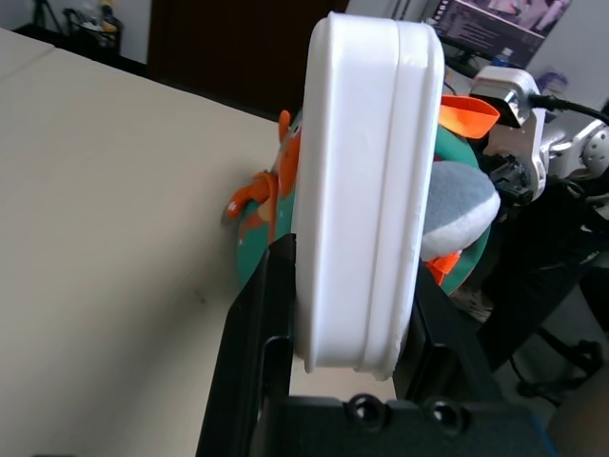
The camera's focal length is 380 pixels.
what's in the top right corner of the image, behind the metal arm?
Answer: That's a monitor with its screen on.
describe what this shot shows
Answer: A black gripper holds a white rounded plastic case over a pale tabletop, with a colourful green, orange and grey item behind it and a monitor and metal robot hardware in the background.
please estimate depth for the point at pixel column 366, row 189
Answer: Roughly 82 mm.
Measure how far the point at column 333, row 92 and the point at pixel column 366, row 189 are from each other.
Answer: My estimate is 21 mm.
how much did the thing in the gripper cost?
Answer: Can't tell from a photo.
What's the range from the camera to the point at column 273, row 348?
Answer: Approximately 80 mm.
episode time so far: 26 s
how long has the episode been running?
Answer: It's been running for 26 s.
